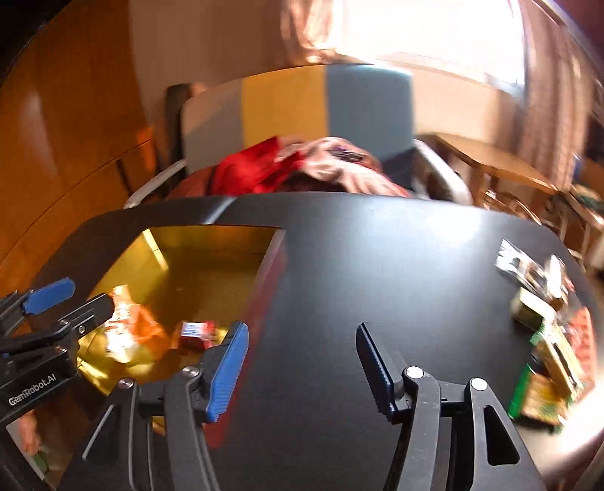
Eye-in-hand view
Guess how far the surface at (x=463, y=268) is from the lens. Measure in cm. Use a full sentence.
The surface at (x=463, y=268) sits 29.2 cm from the camera.
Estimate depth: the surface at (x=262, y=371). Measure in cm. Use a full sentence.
From where the picture was taken, the surface at (x=262, y=371) is about 22.2 cm away.
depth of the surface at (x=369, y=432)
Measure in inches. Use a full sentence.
The surface at (x=369, y=432) is at a depth of 6.4 in.
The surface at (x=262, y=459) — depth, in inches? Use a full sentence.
Relative to the camera, the surface at (x=262, y=459) sits at a depth of 6.0 in.
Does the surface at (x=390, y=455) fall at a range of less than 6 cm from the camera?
no
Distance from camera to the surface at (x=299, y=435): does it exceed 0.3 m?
no
